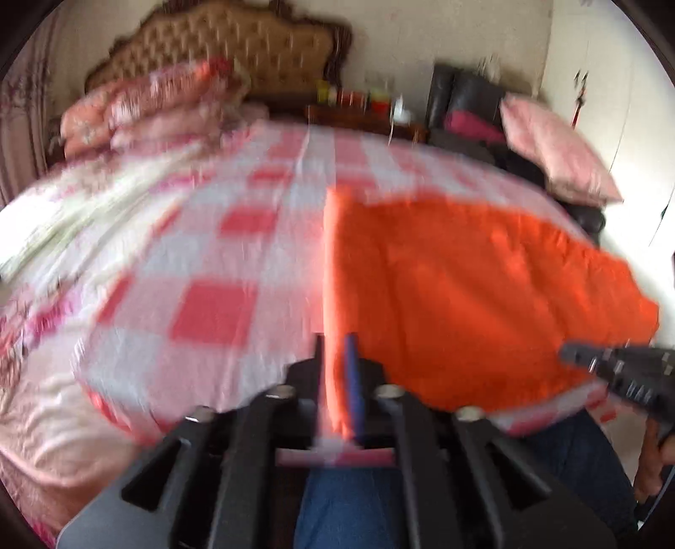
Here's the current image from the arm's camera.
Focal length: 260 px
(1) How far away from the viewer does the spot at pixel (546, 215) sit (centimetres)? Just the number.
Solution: 41.4
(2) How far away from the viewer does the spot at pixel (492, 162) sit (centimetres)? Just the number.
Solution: 72.4
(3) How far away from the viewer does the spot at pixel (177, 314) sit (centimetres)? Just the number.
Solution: 15.3
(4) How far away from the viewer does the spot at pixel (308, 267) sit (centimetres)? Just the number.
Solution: 20.0
